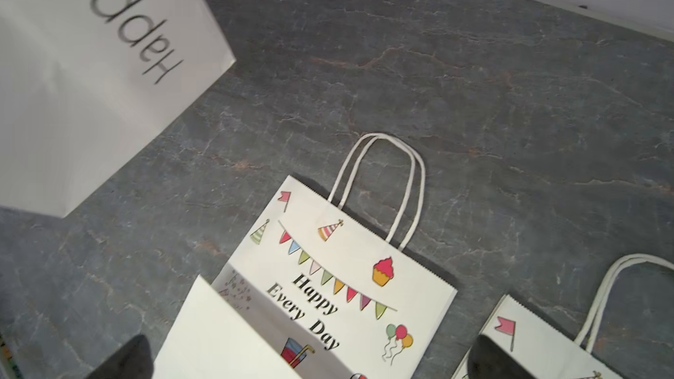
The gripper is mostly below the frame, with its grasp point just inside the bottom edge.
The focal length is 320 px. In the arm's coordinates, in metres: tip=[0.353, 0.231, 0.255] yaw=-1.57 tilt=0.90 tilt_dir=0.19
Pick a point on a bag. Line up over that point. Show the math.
Bag: at (344, 308)
Going straight down, the gripper lands at: (365, 335)
Offset right in the image ≈ -0.019 m
Offset up in the image ≈ 0.023 m
Image right, in the arm's axes = (cos(yaw), sin(yaw)) = (cos(-1.57), sin(-1.57)) = (0.001, -1.000)
Image up, in the arm's axes = (-sin(yaw), cos(yaw)) = (1.000, 0.001)
Move = offset right × image right + offset up × image up = -0.019 × (0.001, -1.000) + 0.023 × (1.000, 0.001) = (0.023, 0.019) m
Target = tip + move = (0.353, 0.231) + (0.023, 0.019) = (0.376, 0.250) m
Length of the move = √(0.023² + 0.019²) = 0.030 m
Lined up to begin with (within 0.02 m)? 0.030 ≥ 0.02, so no
